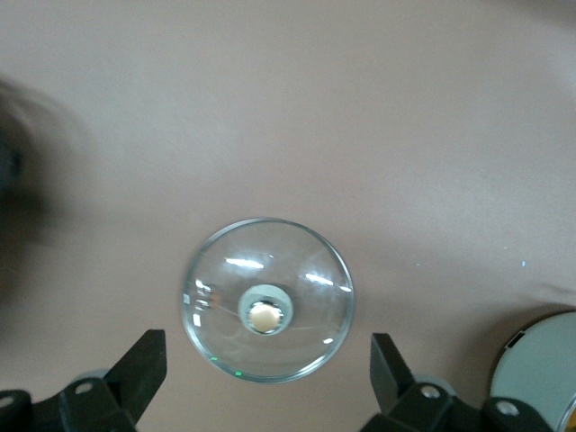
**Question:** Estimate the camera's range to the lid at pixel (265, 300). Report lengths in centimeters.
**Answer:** Roughly 45.5 cm

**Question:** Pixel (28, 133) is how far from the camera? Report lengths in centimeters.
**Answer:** Roughly 46.7 cm

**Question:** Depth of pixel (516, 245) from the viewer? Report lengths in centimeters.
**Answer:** Roughly 49.9 cm

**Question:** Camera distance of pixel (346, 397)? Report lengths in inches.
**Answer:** Roughly 20.3 in

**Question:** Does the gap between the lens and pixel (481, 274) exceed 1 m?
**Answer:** No

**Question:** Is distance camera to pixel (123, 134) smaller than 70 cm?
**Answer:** Yes

